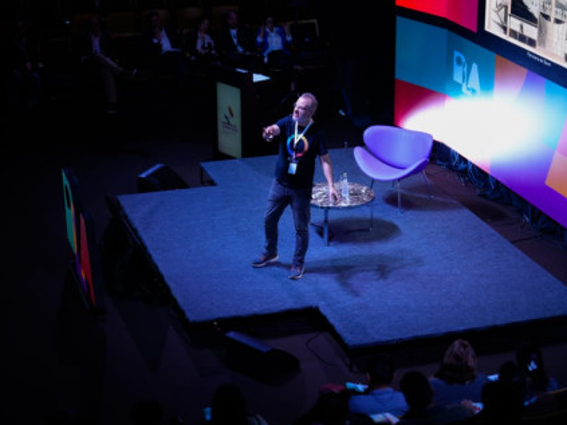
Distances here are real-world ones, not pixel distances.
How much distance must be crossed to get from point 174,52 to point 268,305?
22.2 feet

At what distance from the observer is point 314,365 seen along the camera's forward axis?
7.32m

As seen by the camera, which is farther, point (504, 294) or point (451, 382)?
point (504, 294)

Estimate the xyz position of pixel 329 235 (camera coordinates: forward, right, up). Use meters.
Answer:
(9.14, 0.38, -0.19)

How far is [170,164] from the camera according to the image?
38.4 feet

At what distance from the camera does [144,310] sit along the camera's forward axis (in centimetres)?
821

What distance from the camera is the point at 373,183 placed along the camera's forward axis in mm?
10085

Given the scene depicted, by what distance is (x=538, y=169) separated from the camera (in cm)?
941

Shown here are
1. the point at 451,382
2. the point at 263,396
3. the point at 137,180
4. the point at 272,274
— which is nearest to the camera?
the point at 451,382

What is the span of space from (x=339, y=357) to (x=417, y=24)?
4944mm

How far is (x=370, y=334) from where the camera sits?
7.41 metres

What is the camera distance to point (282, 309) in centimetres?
781

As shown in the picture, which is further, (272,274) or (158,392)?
(272,274)

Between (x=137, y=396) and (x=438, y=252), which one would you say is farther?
(x=438, y=252)

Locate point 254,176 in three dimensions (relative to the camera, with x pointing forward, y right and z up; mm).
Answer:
(10626, -286, 352)

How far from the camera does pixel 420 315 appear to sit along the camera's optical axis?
7.66m

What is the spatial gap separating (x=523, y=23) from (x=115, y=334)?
14.3ft

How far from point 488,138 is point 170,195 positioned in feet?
9.92

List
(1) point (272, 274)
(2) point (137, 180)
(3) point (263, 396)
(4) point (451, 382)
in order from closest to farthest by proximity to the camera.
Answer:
(4) point (451, 382)
(3) point (263, 396)
(1) point (272, 274)
(2) point (137, 180)

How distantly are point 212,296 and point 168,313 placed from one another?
0.39 metres

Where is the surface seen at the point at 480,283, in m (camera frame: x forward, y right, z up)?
(8.15, 1.48, -0.53)

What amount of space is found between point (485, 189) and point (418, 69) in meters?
1.64

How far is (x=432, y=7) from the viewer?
11.0 meters
